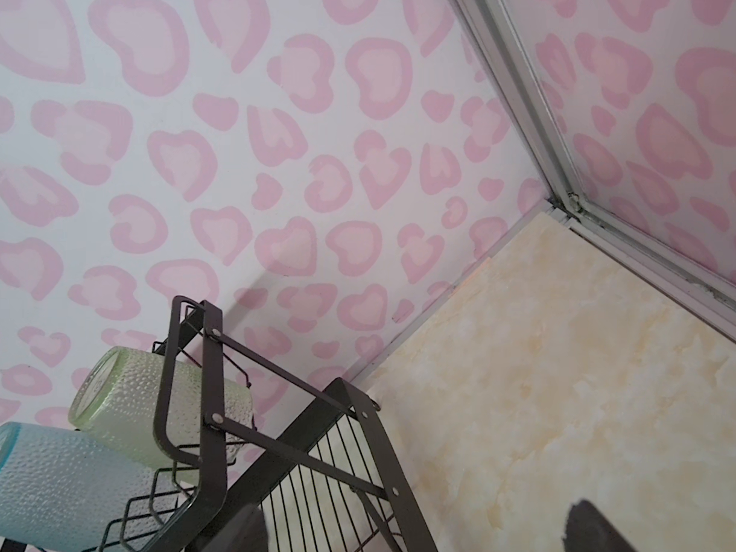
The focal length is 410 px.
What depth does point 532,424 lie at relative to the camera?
0.37 meters

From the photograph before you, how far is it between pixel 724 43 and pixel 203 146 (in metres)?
0.42

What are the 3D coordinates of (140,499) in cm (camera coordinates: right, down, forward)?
(-16.4, 15.4, 30.9)

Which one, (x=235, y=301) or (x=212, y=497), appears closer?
(x=212, y=497)

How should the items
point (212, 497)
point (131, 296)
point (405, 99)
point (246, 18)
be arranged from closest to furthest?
1. point (212, 497)
2. point (246, 18)
3. point (405, 99)
4. point (131, 296)

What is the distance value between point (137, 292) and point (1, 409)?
0.21 m

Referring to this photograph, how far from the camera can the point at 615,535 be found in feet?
0.24

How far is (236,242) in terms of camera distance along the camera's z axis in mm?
472

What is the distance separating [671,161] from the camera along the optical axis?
32.8cm

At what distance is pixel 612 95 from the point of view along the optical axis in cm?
33.9

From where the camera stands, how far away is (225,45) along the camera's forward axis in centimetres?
38.6

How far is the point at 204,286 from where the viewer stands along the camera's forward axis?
1.600ft

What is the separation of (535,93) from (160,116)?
1.237 feet

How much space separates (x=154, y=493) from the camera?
0.996ft

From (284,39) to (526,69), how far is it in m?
0.24

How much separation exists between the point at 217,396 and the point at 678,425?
349 mm

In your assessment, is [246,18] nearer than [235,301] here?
Yes

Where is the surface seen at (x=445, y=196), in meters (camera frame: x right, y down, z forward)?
(0.100, -0.091, 0.504)

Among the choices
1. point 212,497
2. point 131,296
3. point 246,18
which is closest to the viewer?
point 212,497

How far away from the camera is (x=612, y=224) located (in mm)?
478

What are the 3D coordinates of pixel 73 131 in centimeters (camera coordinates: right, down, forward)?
(-25.6, -11.8, 39.5)

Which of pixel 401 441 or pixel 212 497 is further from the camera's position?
pixel 401 441

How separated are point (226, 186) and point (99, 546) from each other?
30.4 cm
